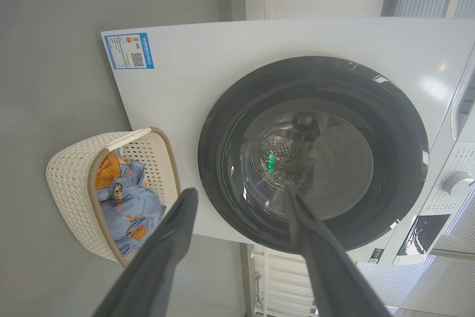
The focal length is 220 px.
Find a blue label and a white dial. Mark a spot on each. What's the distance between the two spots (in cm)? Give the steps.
Blue label: pixel (129, 50), depth ≈ 44.1 cm
White dial: pixel (458, 182), depth ≈ 40.4 cm
Difference across the image ≈ 69.2 cm
Depth difference = 44.1 − 40.4 = 3.7 cm
Total distance = √(difference across the image² + depth difference²) = √(69.2² + 3.7²) = 69.3 cm
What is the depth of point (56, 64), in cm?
38.3
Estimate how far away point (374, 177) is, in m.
0.44
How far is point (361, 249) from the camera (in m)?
0.56
